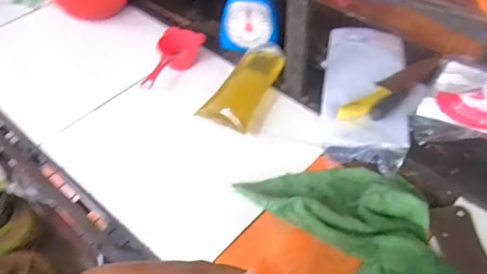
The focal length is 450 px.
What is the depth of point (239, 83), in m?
0.856
